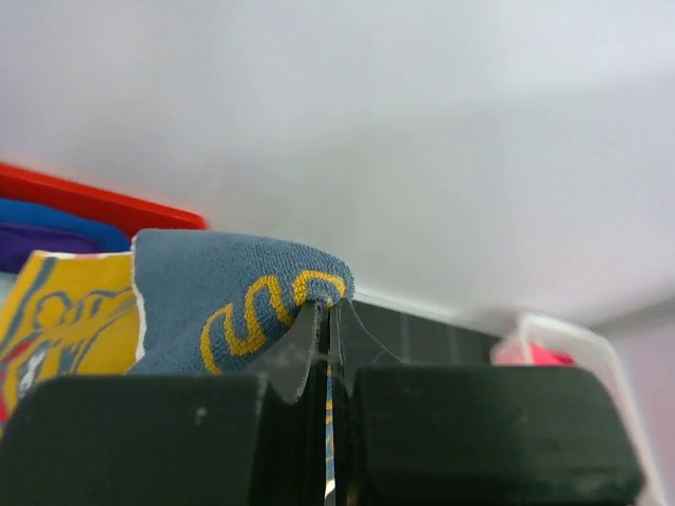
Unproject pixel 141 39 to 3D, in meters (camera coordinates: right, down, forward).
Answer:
(-0.156, -0.172, 0.326)

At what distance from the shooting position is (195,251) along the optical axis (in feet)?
0.535

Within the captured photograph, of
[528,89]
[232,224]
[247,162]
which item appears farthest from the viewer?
[232,224]

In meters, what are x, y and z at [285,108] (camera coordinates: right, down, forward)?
(-0.049, -0.136, 0.381)

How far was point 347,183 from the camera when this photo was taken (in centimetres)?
46.7

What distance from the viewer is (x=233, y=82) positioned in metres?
0.358

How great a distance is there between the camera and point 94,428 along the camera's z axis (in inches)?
1.25

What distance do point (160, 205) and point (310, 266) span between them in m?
0.419

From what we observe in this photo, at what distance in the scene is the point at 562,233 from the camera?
0.545 meters

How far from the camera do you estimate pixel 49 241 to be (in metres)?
0.430

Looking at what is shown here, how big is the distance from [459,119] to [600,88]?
0.121 metres

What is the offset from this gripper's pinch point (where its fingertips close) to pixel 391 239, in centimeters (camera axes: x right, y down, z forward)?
(7.5, -3.9, 41.0)

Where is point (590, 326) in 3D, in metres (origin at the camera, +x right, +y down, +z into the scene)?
(0.491, 0.138, 0.801)

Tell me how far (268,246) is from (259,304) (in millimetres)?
24

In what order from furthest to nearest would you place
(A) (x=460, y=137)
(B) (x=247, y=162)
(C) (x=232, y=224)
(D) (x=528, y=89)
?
(C) (x=232, y=224)
(B) (x=247, y=162)
(A) (x=460, y=137)
(D) (x=528, y=89)

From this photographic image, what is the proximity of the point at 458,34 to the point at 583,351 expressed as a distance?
0.699 m

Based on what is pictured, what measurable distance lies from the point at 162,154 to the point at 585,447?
1.516 feet

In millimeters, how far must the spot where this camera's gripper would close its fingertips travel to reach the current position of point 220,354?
41

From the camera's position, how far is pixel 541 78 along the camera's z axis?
35.3cm

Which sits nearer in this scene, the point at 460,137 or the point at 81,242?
the point at 460,137

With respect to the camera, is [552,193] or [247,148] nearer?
[247,148]

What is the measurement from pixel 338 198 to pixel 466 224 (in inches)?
6.76

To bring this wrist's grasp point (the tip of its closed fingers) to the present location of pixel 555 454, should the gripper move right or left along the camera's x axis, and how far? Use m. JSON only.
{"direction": "right", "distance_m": 0.019}

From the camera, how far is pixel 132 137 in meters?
0.410

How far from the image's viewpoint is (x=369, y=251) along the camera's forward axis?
58.2 centimetres

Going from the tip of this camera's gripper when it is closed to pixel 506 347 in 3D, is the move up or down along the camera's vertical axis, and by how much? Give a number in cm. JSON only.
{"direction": "down", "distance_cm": 14.2}
